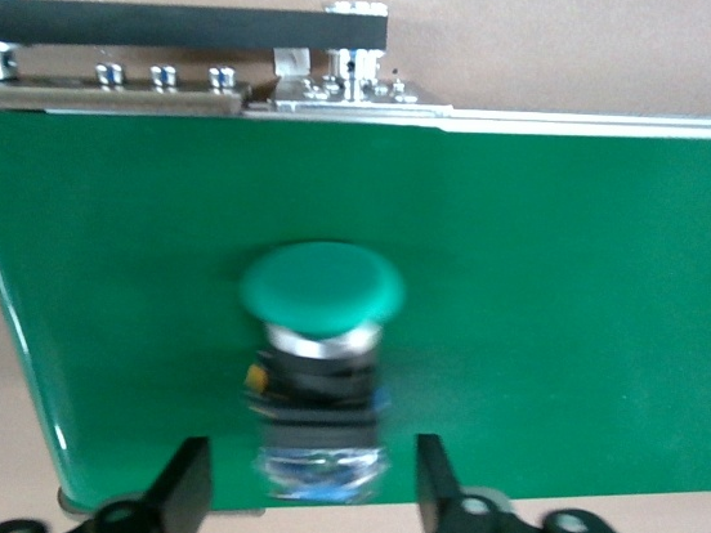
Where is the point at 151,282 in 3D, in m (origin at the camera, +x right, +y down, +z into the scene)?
(-0.061, 0.005, 0.148)

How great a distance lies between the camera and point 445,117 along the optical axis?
0.13 m

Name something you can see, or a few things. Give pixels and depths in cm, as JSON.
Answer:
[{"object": "green-capped push button", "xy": [322, 296], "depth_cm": 14.0}]

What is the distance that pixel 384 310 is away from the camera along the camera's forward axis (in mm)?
143

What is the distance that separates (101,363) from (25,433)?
0.14 metres

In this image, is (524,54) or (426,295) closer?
(426,295)

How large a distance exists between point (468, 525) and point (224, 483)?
4.41 inches

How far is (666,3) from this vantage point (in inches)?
7.52

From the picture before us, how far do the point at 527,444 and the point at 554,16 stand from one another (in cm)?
16.2

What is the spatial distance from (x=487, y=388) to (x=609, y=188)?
0.08 meters

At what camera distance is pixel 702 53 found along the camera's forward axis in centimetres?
20.1

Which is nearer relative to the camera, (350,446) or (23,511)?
(350,446)

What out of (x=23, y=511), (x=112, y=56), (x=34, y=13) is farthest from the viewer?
(x=23, y=511)

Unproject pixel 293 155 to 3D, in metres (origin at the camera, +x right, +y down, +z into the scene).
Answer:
(-0.017, -0.030, 0.133)

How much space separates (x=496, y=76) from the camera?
19.7 centimetres

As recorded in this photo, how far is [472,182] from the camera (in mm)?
141

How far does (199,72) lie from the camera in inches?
7.27

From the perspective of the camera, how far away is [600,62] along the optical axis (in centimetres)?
19.9
